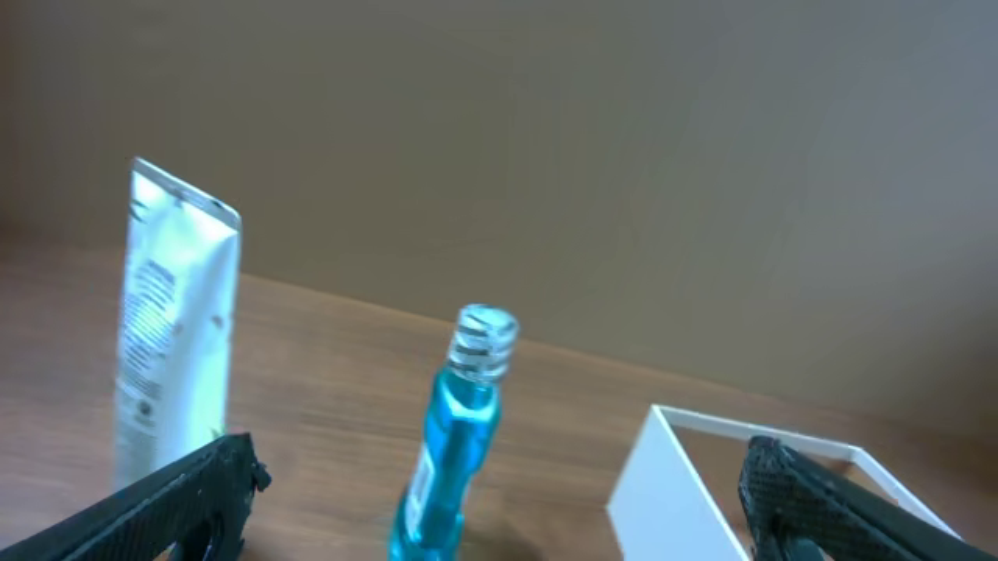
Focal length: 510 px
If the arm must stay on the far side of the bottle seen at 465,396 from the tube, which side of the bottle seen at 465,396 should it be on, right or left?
right
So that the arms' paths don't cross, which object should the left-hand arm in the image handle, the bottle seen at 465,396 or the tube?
the tube
